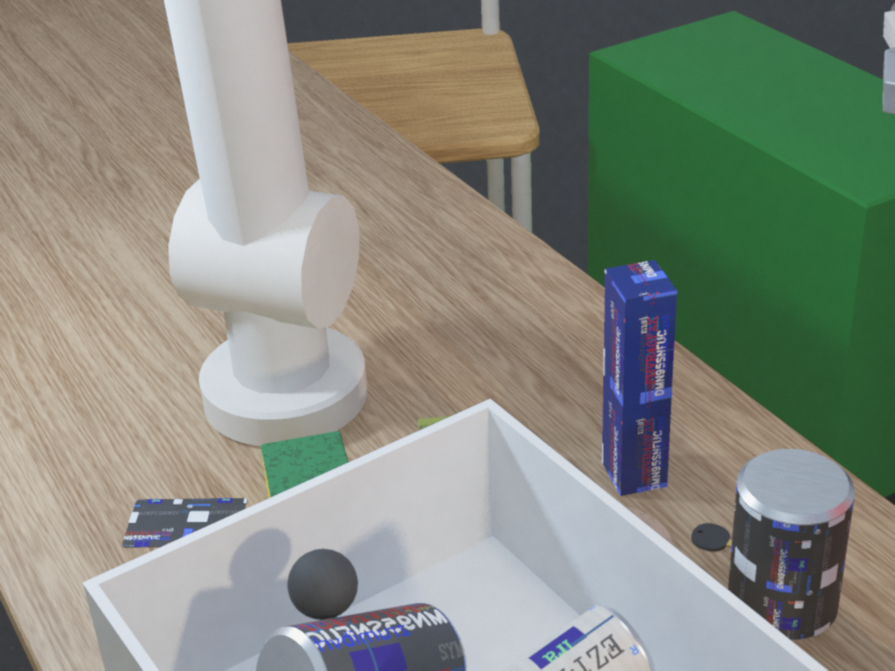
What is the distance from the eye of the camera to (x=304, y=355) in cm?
115.4

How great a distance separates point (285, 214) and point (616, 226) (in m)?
1.23

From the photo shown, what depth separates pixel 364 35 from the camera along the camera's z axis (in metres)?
3.58

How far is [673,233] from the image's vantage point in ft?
6.94

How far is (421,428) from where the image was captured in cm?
110.0

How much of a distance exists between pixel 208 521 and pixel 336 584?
0.842ft

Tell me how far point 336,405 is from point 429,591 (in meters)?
0.20

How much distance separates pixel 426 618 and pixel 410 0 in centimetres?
305.7

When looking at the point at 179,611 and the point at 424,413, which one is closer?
the point at 179,611

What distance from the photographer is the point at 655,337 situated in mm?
1019

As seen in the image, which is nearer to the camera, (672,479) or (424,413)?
(672,479)

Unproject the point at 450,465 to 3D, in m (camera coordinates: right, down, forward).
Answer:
(0.002, 0.089, 0.999)

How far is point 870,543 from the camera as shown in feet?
3.41

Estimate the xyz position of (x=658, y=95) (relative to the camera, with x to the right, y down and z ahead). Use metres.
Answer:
(0.296, -0.336, 2.036)

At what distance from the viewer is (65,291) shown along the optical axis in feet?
4.52

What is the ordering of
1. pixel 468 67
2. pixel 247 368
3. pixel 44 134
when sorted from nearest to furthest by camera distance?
pixel 247 368 → pixel 44 134 → pixel 468 67

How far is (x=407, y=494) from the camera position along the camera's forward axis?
0.99 m

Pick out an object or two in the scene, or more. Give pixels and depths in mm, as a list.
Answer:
- key [711, 537]: 1046 mm
- card [175, 519]: 1094 mm
